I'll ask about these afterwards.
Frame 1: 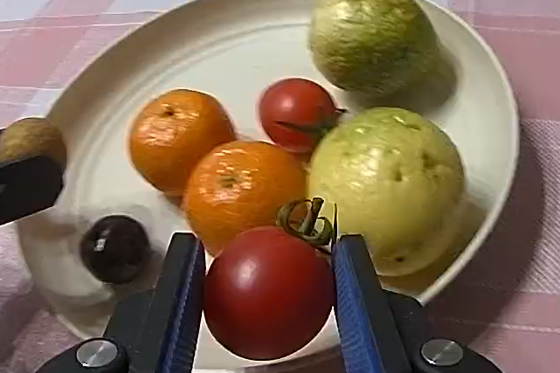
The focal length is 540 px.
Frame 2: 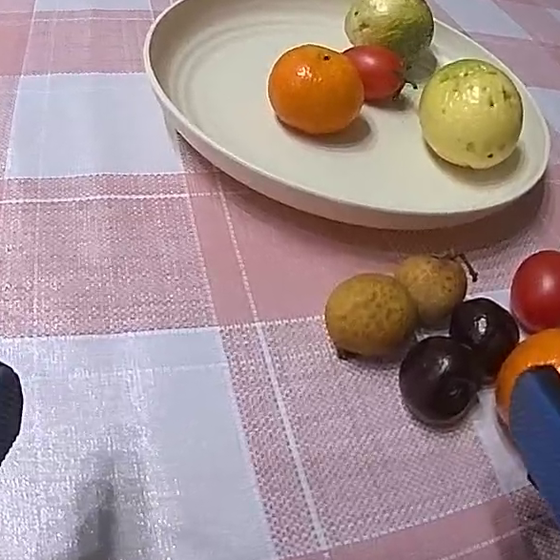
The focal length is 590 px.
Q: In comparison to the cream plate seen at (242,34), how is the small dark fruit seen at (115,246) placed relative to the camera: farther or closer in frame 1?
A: closer
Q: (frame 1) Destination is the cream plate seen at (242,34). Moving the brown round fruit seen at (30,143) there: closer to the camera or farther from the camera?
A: farther
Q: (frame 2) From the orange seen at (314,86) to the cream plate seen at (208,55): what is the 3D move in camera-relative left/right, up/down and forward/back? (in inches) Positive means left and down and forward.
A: (1.9, -1.0, 2.0)
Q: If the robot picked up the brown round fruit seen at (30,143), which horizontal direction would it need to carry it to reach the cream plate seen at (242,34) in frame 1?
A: right
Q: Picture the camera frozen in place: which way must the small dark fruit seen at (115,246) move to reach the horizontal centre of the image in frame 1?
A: right
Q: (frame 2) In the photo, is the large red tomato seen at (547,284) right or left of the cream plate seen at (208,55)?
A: right
